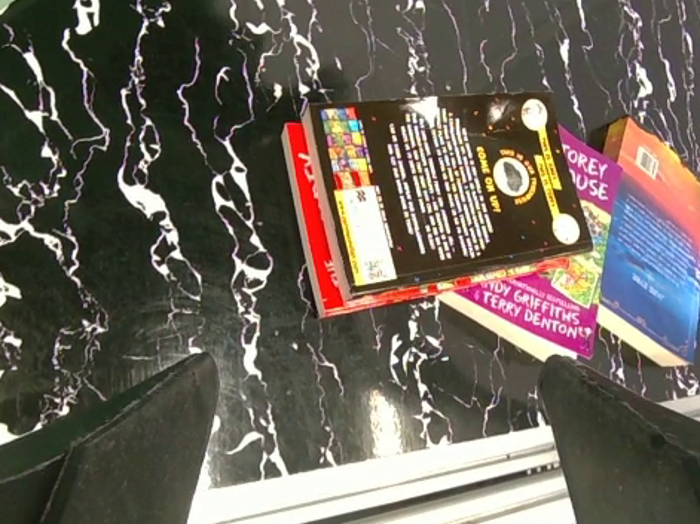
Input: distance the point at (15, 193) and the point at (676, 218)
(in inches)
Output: 22.1 in
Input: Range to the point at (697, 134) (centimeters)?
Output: 66.3 cm
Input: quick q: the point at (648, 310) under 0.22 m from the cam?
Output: no
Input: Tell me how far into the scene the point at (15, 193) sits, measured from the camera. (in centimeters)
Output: 32.7 cm
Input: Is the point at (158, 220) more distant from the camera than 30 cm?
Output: yes
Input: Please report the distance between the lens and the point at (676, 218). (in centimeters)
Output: 56.1 cm
